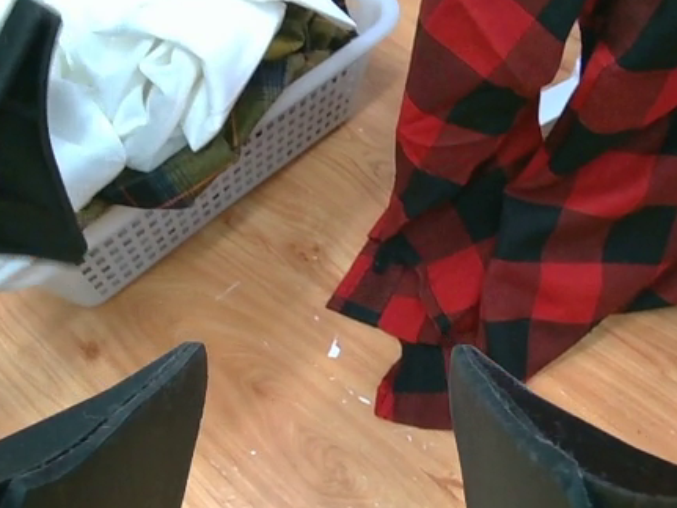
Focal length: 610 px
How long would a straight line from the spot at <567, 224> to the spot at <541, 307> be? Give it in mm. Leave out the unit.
57
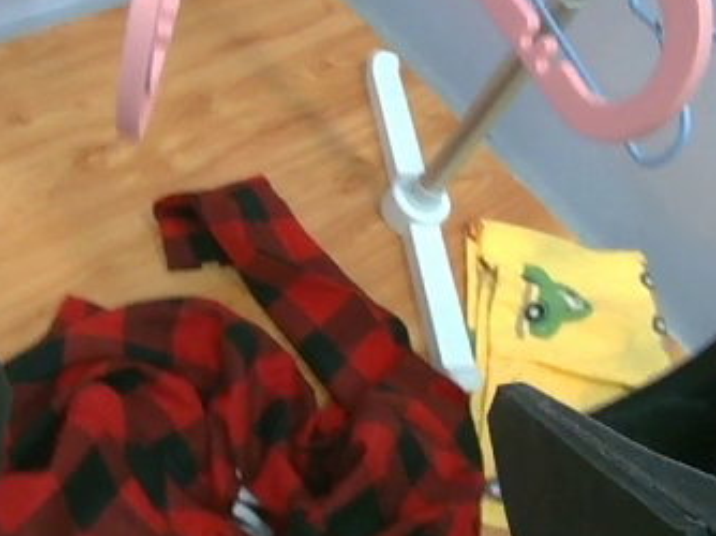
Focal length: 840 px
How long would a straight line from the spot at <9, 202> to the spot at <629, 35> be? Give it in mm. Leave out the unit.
559
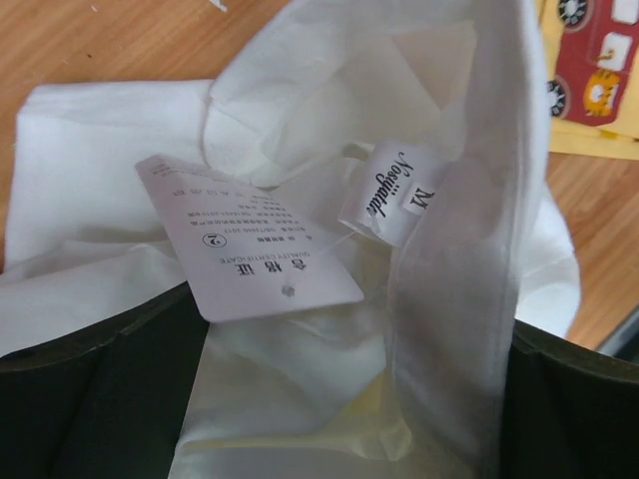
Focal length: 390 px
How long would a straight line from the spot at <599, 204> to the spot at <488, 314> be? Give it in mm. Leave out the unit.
191
